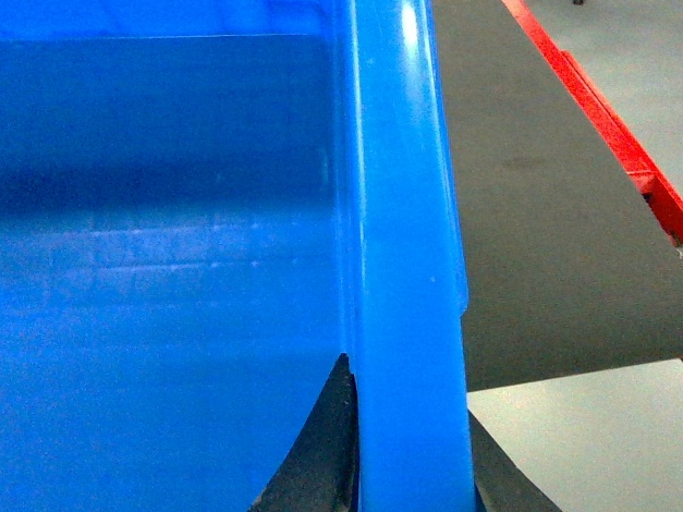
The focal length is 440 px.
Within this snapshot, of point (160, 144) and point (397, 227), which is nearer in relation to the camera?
point (397, 227)

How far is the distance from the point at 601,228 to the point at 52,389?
437mm

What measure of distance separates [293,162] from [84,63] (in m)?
0.132

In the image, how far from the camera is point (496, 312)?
13.75 inches

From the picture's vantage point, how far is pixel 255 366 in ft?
0.694

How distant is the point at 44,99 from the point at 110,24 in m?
0.060

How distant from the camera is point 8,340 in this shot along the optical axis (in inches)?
8.78

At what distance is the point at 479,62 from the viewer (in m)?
0.563

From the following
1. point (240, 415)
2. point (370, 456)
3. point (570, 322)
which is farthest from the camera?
point (570, 322)

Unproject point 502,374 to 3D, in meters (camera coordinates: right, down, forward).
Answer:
(0.120, 0.088, 0.320)

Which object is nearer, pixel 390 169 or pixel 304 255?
pixel 390 169

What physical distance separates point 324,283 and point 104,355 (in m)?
0.115

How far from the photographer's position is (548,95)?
0.523m

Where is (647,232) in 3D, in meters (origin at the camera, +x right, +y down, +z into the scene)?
(0.282, -0.022, 0.396)

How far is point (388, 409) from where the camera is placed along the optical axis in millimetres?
66

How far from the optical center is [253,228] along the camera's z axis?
235 millimetres

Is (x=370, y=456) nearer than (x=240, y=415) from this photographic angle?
Yes

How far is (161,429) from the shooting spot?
206 millimetres

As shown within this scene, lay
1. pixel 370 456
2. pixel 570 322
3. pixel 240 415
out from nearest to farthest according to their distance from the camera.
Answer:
pixel 370 456 < pixel 240 415 < pixel 570 322

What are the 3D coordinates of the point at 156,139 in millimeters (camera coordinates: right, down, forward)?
(-106, -67, 252)

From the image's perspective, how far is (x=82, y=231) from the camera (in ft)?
0.782

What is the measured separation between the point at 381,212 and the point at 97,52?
0.837ft

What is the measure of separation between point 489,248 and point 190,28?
0.940 feet
